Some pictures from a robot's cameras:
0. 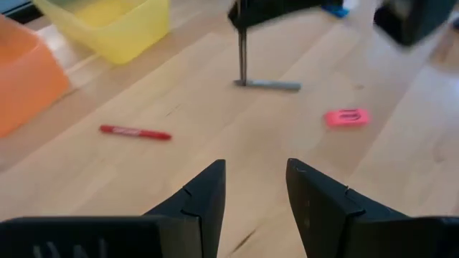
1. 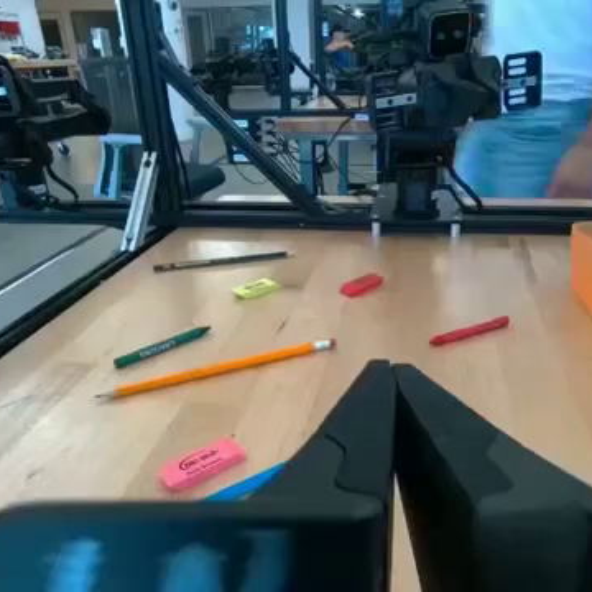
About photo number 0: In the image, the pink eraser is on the right.
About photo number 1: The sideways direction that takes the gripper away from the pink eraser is right.
